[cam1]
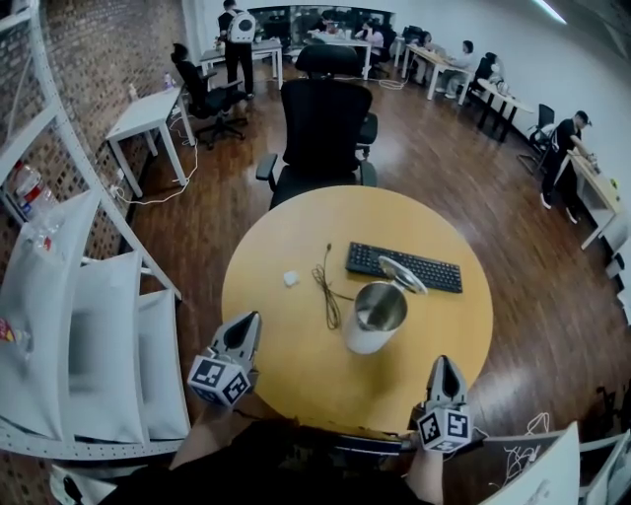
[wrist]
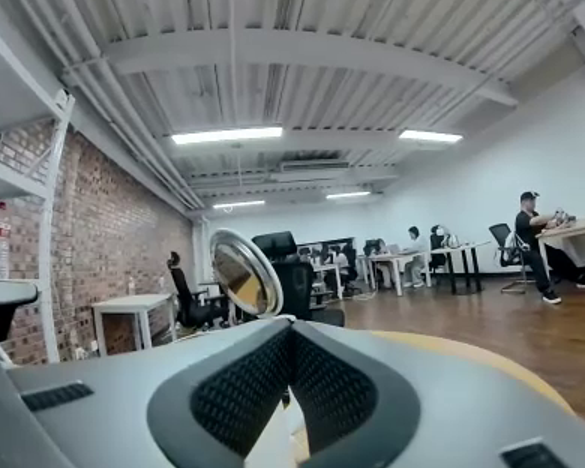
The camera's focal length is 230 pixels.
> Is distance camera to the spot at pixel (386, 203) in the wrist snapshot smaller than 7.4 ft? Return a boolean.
false
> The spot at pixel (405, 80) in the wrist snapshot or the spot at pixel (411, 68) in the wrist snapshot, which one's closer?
The spot at pixel (411, 68) in the wrist snapshot is closer.
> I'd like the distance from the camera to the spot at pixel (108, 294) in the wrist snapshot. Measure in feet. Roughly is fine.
About 6 ft.
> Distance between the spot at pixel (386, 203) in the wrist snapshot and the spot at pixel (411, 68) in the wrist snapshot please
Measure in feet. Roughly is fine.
Close to 12 ft.
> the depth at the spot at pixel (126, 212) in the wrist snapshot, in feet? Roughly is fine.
Somewhere near 8 ft.
